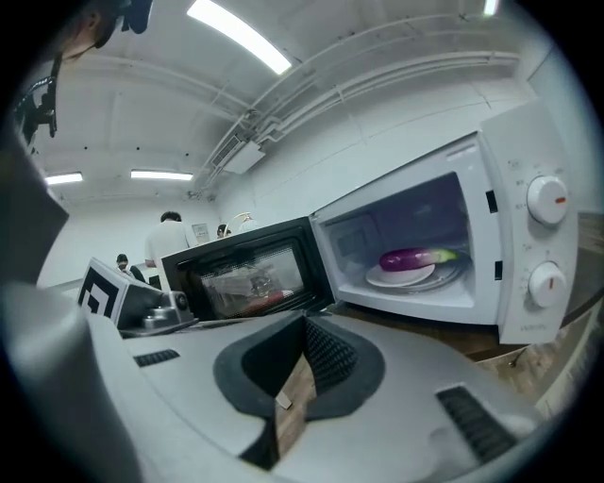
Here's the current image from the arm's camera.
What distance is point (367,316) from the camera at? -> About 26.5 centimetres.
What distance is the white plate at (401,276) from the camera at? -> About 24.9 centimetres.
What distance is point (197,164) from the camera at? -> About 275.6 centimetres.
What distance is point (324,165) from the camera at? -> About 233.9 centimetres.
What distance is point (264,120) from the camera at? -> About 214.6 centimetres.
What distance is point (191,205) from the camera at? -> About 362.5 centimetres.
